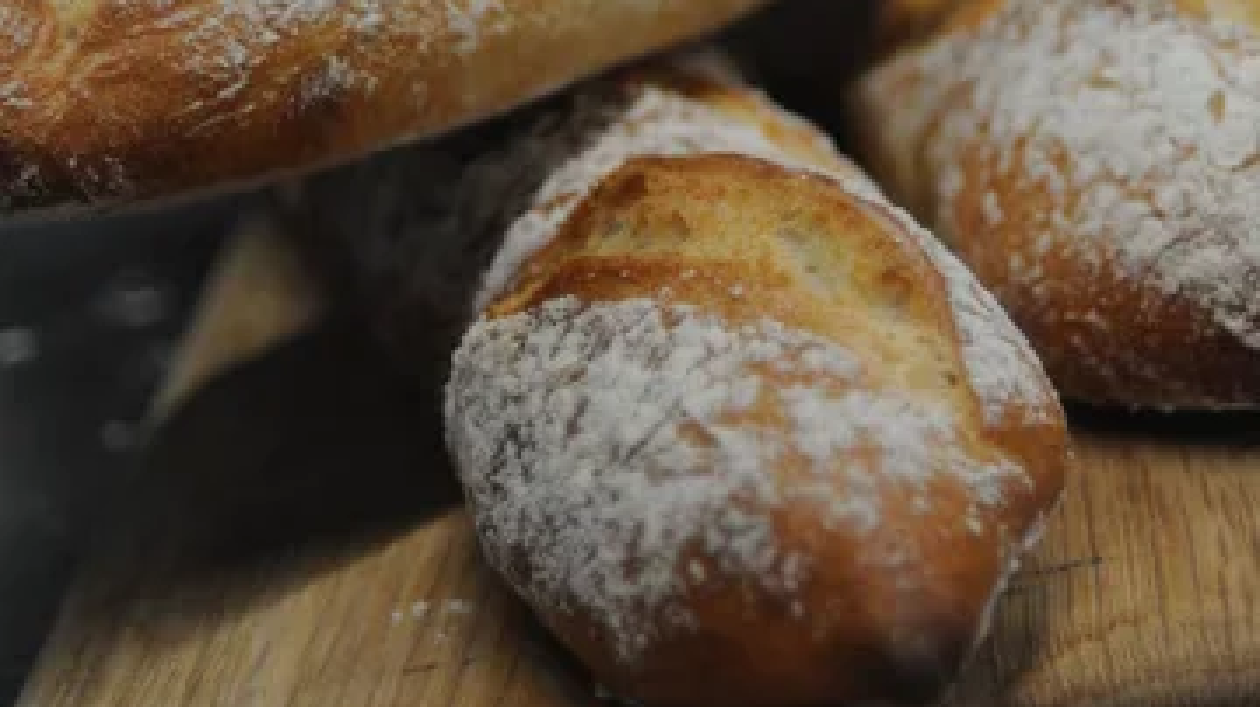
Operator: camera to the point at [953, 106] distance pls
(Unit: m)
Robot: 0.53
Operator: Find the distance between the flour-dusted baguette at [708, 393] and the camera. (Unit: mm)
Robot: 426
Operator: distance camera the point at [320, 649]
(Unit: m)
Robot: 0.46
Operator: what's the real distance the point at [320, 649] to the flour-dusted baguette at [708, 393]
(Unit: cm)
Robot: 7
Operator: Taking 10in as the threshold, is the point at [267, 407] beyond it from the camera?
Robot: yes
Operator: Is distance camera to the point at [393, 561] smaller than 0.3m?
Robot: no
